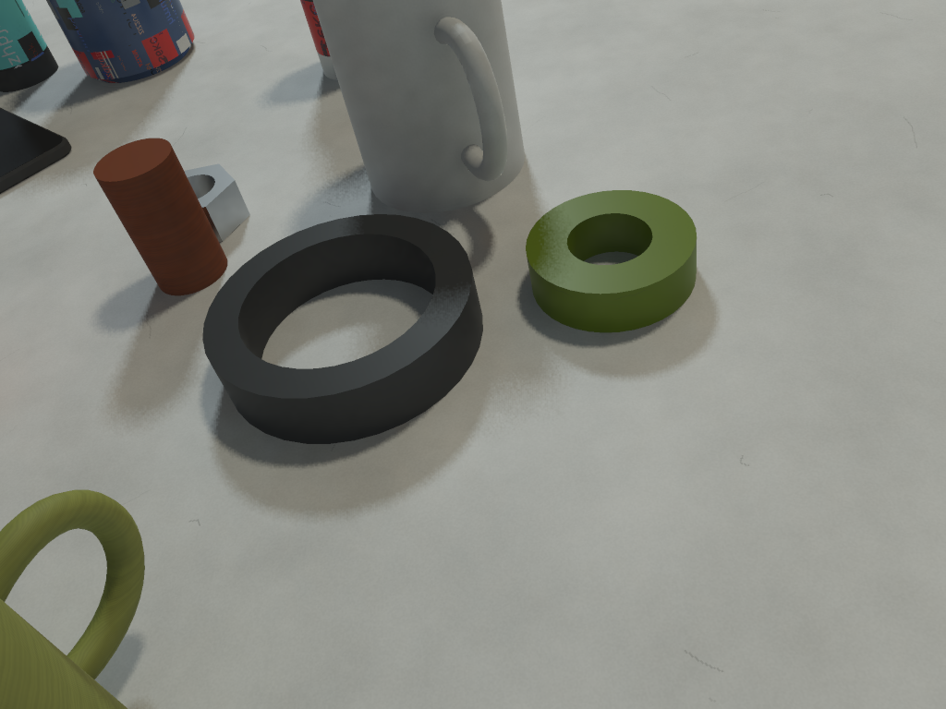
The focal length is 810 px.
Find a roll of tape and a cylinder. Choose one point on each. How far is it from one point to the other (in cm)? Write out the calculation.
Roll of tape: pixel (365, 381), depth: about 26.8 cm
Cylinder: pixel (162, 215), depth: about 33.6 cm
Difference in the image plane: about 11.5 cm
Depth difference = 33.6 - 26.8 = 6.8 cm
Total distance = sqrt(difference in the image plane^2 + depth difference^2) = sqrt(11.5^2 + 6.8^2) = 13.4 cm
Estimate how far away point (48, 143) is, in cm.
48.7
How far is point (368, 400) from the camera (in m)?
0.271
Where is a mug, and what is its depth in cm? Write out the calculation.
Location: (427, 98)
Edges: (348, 110), (514, 85)
Size in pixels = sqrt((514 - 348)^2 + (110 - 85)^2) = 168 px
True size: about 7.4 cm
Distance from the camera = focal length * true size / size in pixels = 810 * 7.4 / 168 = 35.7 cm
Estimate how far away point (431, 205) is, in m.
0.372
